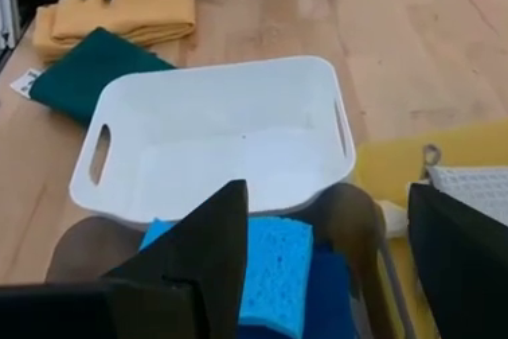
the dark green cloth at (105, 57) depth along approach from the gripper tips - 388mm.
left or right from the jaws to the dark green cloth - Left.
